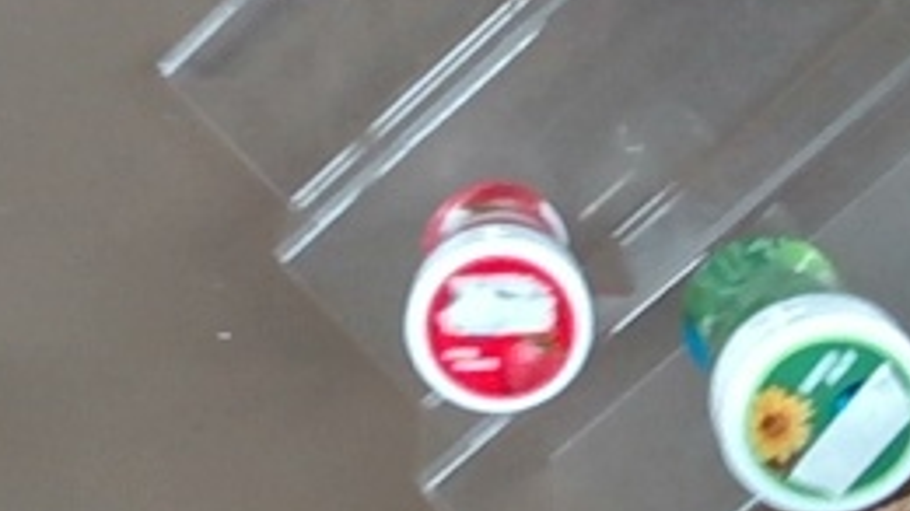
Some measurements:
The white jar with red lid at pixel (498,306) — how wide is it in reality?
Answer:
roughly 0.052m
